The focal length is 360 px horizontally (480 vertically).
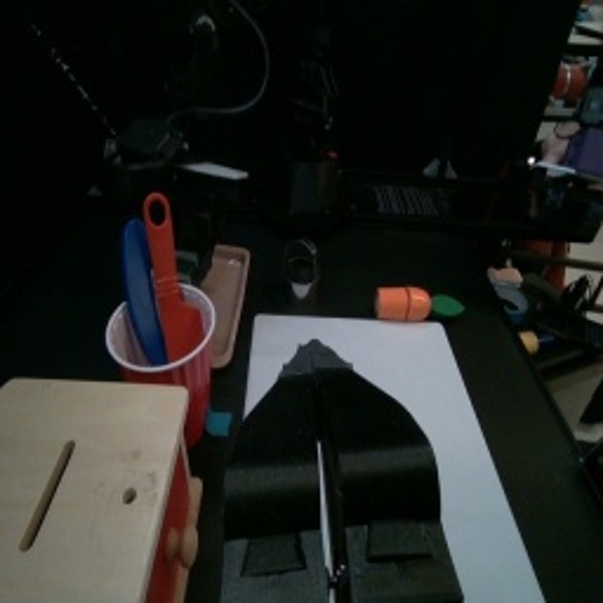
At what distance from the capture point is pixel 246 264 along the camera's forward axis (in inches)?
21.53

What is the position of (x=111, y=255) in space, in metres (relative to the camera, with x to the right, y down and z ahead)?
(-0.301, -0.056, 0.567)

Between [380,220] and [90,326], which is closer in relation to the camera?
[90,326]

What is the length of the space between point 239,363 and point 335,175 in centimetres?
32.4

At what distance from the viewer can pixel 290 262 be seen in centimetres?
49.1

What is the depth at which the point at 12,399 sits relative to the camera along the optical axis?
0.26m

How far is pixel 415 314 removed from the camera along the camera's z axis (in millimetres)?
479

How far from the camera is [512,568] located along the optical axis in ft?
0.97

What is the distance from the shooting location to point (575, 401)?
0.76 meters

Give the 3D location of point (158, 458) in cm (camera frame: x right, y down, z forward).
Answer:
(-9.4, 7.5, 23.4)

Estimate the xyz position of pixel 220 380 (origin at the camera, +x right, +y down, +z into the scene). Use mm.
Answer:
(-95, 66, 414)

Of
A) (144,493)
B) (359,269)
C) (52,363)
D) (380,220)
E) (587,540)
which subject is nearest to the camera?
(144,493)

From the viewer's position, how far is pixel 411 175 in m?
0.77

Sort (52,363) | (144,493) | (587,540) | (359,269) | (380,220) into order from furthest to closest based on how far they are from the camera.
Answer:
1. (380,220)
2. (359,269)
3. (52,363)
4. (587,540)
5. (144,493)

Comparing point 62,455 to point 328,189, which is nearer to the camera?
point 62,455

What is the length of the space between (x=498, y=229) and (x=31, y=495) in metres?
0.71

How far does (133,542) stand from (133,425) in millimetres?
64

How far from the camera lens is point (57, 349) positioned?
0.43 m

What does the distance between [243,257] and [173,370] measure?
0.28m

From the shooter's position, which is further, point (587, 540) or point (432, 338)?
point (432, 338)

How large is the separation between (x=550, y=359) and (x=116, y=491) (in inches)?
29.61

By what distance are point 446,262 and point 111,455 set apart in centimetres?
52.2

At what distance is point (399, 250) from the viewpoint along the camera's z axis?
609 mm
